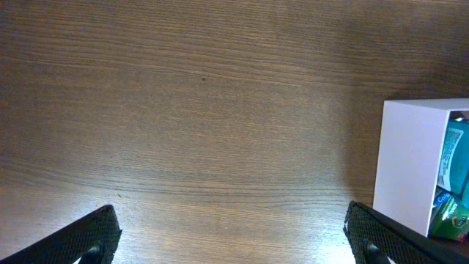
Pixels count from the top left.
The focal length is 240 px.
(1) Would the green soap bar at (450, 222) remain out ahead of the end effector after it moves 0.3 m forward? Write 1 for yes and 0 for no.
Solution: 0
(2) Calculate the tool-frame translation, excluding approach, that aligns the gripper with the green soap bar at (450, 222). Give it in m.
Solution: right 0.273 m, then down 0.162 m
